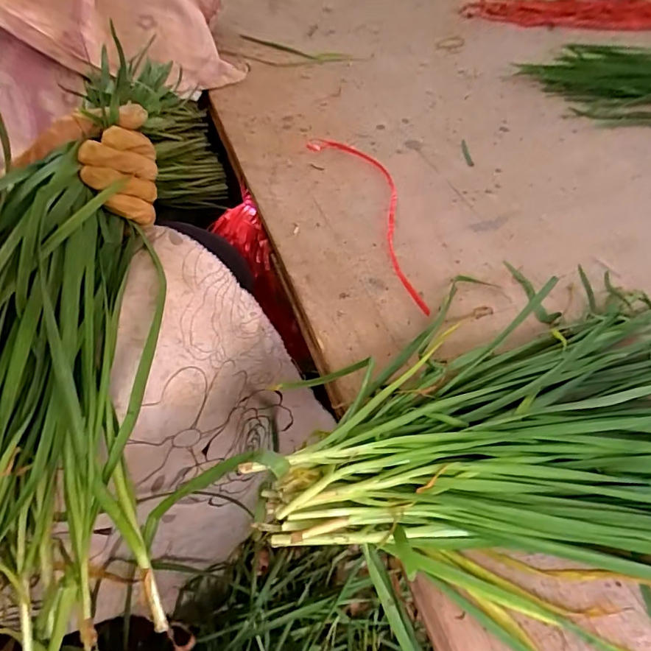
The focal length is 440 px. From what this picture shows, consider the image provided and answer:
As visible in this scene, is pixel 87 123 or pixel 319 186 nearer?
pixel 87 123

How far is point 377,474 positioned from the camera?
0.777ft

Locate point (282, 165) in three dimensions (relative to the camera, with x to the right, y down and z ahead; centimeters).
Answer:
(-4.8, -18.0, 49.6)

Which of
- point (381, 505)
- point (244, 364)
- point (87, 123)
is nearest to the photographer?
point (381, 505)

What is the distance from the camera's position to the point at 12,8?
0.486 m

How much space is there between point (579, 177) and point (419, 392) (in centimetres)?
36.3

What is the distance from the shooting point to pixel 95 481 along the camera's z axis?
0.251 m

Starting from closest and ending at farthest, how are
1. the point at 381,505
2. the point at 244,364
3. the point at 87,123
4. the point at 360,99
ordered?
1. the point at 381,505
2. the point at 87,123
3. the point at 244,364
4. the point at 360,99

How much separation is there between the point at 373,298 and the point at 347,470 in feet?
0.566

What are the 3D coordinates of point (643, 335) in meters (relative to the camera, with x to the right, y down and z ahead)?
(0.234, 0.007, 0.325)

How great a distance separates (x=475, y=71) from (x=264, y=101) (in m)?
0.318

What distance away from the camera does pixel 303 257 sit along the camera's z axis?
1.314ft

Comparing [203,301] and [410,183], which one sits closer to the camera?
[203,301]

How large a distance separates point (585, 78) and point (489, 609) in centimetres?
66.3

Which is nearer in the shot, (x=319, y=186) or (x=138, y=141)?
(x=138, y=141)

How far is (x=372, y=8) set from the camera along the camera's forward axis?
77.7cm

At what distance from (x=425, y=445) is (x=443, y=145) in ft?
1.342

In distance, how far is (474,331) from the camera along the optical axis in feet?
1.152

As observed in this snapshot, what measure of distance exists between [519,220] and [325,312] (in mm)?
229

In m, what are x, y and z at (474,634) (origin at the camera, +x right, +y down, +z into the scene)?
(0.077, 0.159, 0.226)

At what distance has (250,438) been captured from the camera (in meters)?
0.454

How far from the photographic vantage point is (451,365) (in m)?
0.292

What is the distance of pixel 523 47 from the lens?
72.5 centimetres
